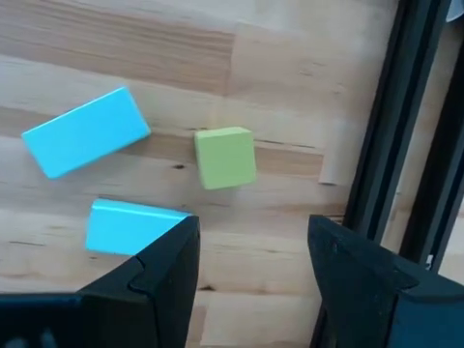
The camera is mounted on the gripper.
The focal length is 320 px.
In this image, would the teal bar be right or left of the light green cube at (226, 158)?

Left.

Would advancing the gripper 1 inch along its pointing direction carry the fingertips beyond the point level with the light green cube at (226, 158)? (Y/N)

N.

